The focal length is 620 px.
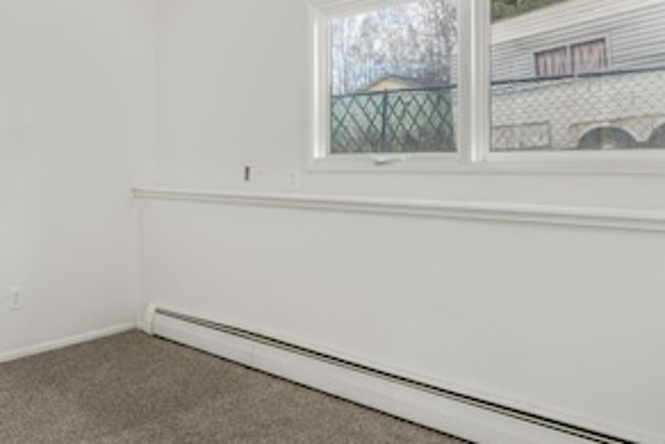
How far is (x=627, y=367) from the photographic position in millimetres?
2579

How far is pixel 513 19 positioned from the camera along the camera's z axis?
2.86 metres

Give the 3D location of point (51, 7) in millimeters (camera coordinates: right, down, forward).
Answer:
(-1706, -1303, 3389)

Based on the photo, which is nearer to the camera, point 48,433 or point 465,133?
point 48,433

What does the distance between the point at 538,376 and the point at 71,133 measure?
2.78m

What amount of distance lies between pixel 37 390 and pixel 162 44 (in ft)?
7.82

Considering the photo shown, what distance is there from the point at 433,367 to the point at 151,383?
54.2 inches

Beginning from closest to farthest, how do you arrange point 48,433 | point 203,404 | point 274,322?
1. point 48,433
2. point 203,404
3. point 274,322

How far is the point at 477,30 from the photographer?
2.91m

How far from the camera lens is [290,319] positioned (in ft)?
11.4

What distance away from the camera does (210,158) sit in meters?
3.87

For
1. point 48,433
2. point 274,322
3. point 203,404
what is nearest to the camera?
point 48,433

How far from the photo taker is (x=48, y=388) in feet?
9.76

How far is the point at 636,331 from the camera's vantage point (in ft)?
8.36

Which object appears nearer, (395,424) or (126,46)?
(395,424)

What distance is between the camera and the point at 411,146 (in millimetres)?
3221

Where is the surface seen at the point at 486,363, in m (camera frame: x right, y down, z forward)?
(0.60, 0.57, 2.88)

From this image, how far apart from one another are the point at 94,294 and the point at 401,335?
198 centimetres

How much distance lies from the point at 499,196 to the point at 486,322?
1.75ft

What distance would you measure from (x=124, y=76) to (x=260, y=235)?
147 centimetres

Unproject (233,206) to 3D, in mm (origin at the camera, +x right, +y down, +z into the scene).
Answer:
(-610, -101, 3664)

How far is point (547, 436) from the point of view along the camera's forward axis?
265cm

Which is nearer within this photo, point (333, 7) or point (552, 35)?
point (552, 35)
